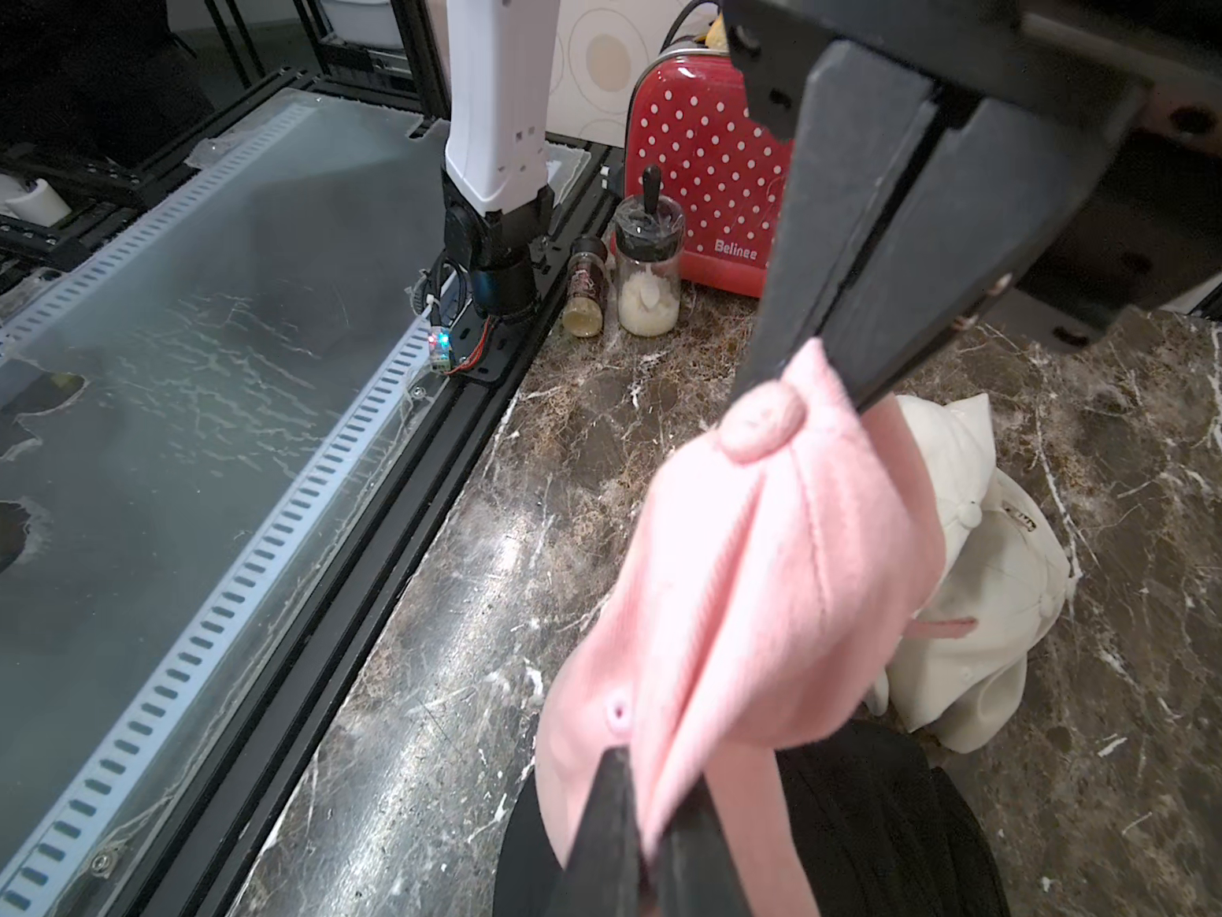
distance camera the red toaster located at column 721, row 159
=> The red toaster located at column 721, row 159 sits about 48.1 cm away.
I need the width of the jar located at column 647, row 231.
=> It measures about 6.0 cm.
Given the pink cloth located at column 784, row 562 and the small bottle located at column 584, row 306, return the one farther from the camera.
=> The small bottle is the more distant one.
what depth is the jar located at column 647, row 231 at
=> It's 45.8 cm away.
